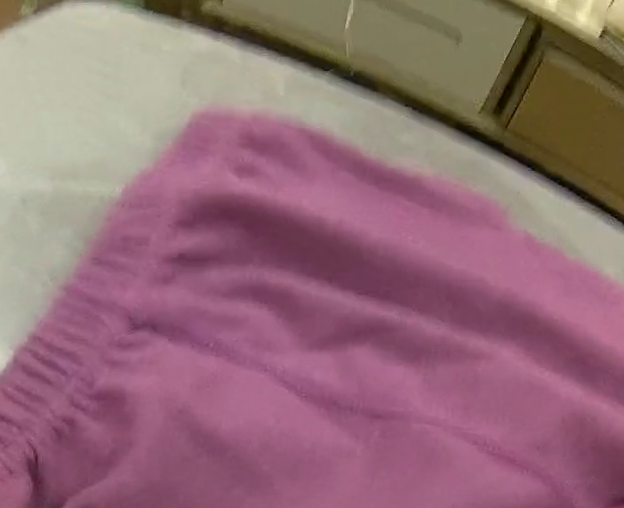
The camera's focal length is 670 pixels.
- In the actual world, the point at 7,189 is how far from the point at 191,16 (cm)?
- 145.0 centimeters
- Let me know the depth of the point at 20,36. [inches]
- 16.4 inches
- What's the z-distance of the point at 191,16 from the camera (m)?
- 1.604 meters
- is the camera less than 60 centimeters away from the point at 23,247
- yes
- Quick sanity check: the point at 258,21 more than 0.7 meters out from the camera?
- yes
